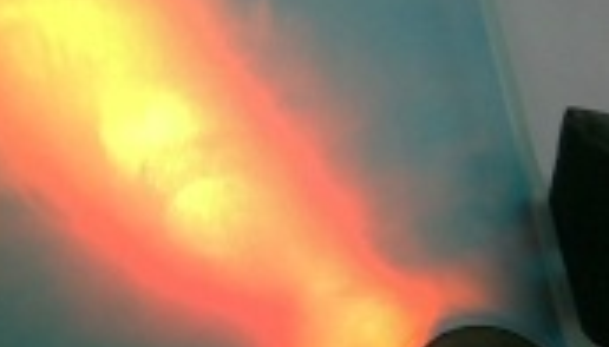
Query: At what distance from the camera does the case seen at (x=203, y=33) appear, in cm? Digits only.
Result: 10.4
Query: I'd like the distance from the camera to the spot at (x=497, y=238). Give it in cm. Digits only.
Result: 9.1
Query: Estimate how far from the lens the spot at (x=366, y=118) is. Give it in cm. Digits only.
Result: 10.6
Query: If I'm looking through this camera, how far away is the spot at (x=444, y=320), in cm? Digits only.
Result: 10.1
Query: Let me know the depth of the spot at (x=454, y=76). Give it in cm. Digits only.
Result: 11.0
